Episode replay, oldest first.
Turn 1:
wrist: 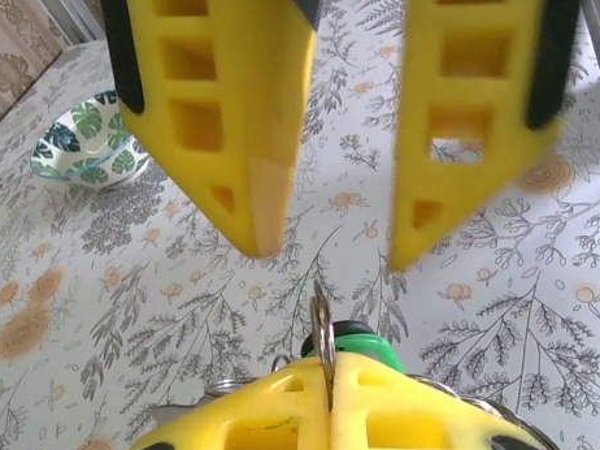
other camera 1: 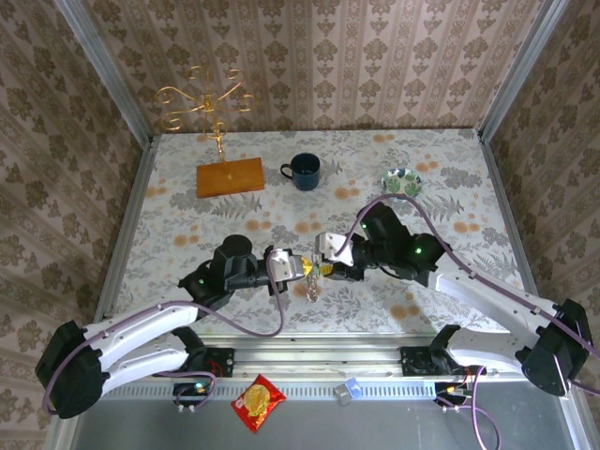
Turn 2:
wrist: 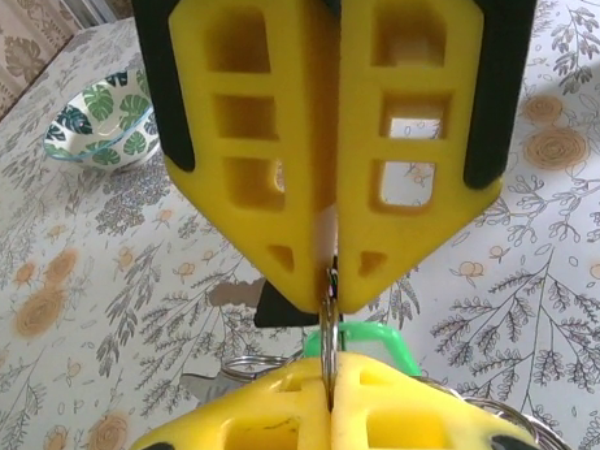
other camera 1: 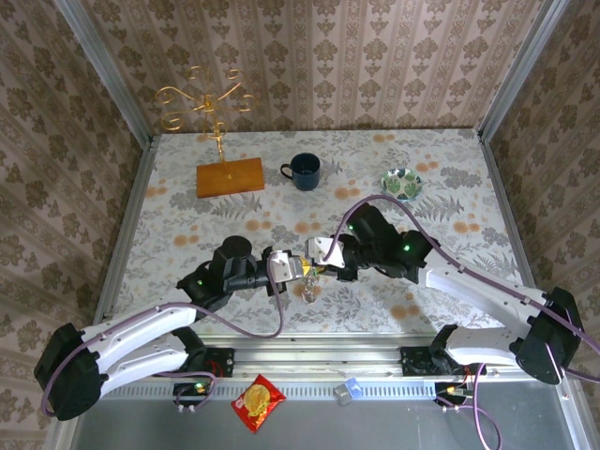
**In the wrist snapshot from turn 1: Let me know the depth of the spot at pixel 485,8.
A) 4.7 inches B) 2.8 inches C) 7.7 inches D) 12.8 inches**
B)

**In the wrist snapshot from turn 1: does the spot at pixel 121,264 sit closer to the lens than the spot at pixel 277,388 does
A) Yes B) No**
B)

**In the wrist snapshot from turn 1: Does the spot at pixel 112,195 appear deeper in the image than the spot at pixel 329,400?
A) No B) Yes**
B)

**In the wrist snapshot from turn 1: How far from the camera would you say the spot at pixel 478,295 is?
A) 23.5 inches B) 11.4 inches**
B)

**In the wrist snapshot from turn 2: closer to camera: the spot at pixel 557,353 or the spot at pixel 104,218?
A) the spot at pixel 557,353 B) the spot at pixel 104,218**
A)

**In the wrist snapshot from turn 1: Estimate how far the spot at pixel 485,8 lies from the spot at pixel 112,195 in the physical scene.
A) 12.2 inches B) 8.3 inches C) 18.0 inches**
C)

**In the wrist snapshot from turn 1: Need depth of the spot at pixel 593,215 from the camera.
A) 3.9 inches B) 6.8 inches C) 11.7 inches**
C)

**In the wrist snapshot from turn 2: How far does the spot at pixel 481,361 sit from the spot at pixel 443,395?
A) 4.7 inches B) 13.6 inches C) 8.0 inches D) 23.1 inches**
C)

